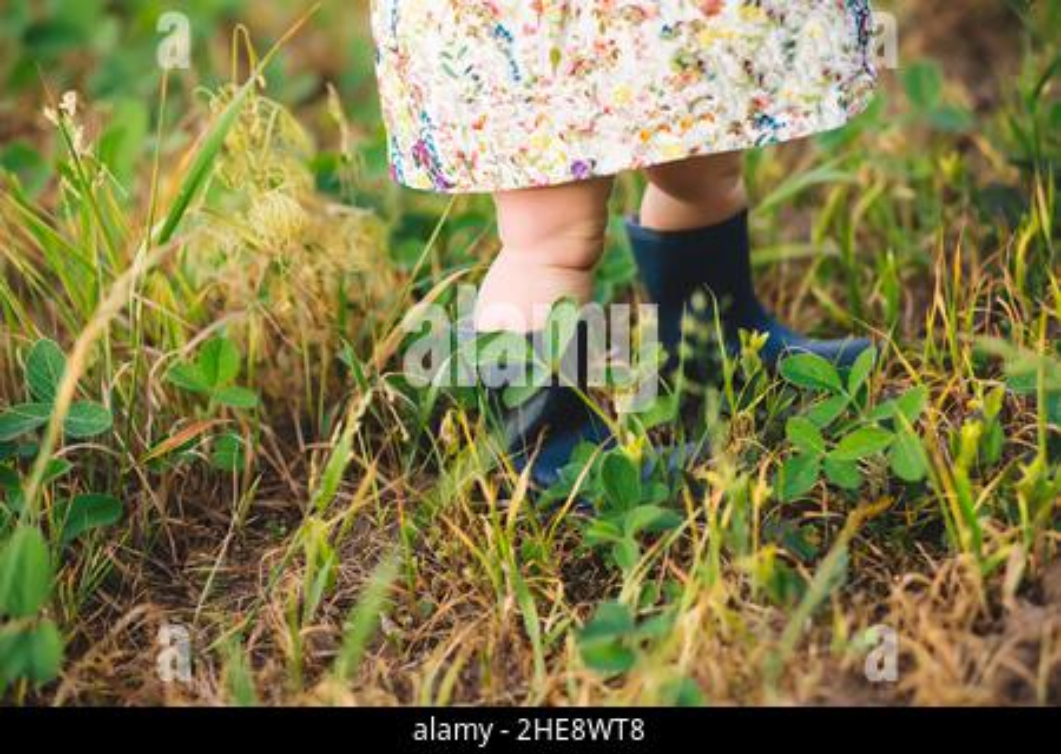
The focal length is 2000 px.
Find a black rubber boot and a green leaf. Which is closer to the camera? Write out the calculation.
Black rubber boot: pixel (722, 283), depth ≈ 129.2 cm
Green leaf: pixel (812, 373), depth ≈ 116.4 cm
Depths: 116.4 < 129.2
Closer: green leaf
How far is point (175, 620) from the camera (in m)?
1.158
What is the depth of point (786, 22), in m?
1.112
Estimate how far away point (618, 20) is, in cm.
110.0
